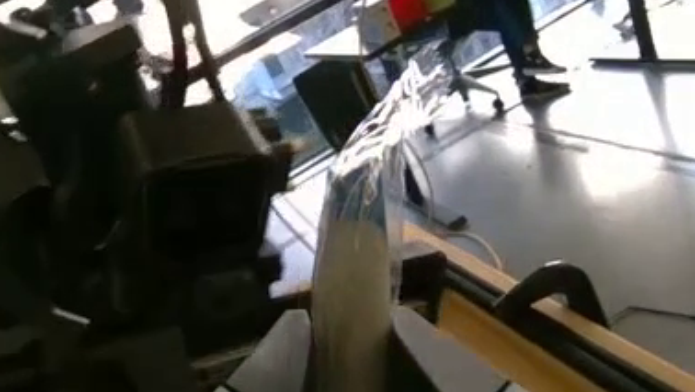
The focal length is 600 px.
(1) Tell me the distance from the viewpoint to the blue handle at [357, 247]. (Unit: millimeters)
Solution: approximately 96 mm
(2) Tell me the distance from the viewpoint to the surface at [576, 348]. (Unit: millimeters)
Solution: approximately 463 mm
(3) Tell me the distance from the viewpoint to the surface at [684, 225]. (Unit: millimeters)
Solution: approximately 1915 mm
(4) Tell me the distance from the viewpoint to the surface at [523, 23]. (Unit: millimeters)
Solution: approximately 3122 mm
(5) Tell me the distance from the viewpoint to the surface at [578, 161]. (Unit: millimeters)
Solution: approximately 2547 mm
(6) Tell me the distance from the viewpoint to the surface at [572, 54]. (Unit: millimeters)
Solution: approximately 3526 mm
